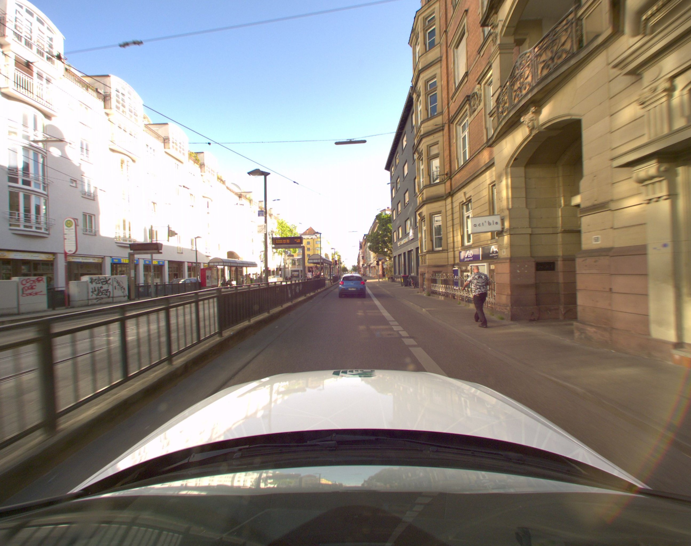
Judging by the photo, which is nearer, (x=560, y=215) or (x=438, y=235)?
(x=560, y=215)

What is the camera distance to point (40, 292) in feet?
33.6

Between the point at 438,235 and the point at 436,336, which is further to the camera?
the point at 438,235

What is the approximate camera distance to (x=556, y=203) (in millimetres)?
7794

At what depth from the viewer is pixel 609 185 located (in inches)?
185

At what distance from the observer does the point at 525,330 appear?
663 centimetres

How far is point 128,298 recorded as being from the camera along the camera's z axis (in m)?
14.3

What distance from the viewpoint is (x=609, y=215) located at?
4.71 meters

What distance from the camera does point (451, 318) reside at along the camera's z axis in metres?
8.66

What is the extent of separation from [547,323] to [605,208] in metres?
3.82

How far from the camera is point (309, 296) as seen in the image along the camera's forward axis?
1402 centimetres

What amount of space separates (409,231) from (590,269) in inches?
765

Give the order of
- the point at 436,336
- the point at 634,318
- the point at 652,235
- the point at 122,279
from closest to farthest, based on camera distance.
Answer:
the point at 652,235, the point at 634,318, the point at 436,336, the point at 122,279

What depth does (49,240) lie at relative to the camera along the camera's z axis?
17.1 meters

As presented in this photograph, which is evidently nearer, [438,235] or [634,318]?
[634,318]

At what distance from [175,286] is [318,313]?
47.6ft

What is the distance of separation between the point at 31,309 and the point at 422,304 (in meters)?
15.5

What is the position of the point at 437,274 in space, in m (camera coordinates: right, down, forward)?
(5.08, 0.20, 15.02)

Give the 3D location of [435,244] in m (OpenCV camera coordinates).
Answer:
(5.83, -1.81, 17.74)

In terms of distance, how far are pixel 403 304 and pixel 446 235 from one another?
4818 millimetres

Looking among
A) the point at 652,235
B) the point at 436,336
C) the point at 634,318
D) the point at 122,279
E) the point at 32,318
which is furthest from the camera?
the point at 122,279

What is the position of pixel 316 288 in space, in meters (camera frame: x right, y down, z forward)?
(-2.29, 1.08, 17.19)

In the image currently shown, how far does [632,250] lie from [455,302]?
737 centimetres
